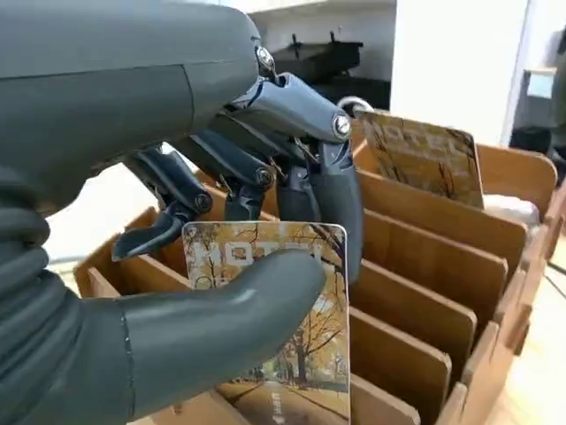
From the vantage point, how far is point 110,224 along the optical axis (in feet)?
1.447

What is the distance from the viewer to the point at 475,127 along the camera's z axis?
0.467 m

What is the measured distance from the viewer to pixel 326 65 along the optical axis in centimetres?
63.5

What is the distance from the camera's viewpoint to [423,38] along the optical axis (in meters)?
0.393

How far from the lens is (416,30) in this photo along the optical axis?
0.388 meters

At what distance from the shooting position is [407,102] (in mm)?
422
